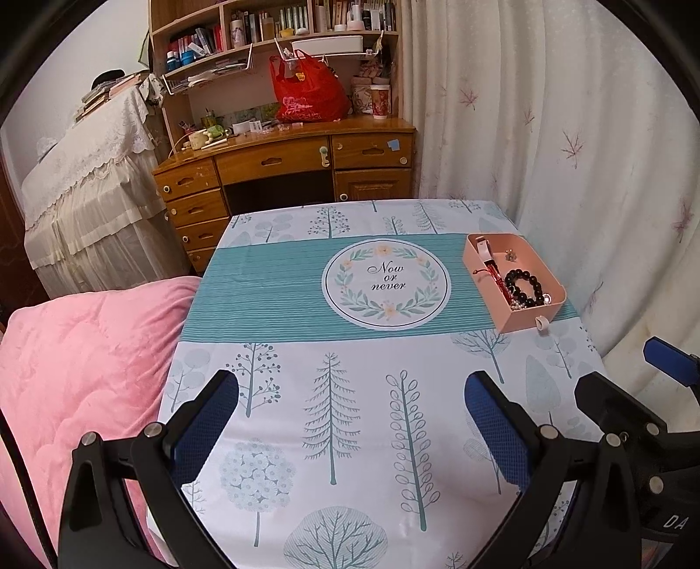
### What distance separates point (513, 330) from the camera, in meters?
0.332m

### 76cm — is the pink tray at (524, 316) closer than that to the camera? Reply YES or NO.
YES

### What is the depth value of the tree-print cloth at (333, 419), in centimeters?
27.5cm

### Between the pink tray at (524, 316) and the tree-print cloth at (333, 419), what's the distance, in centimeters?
28.2cm

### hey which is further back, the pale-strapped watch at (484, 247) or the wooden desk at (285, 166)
the wooden desk

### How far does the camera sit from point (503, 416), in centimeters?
7.3cm

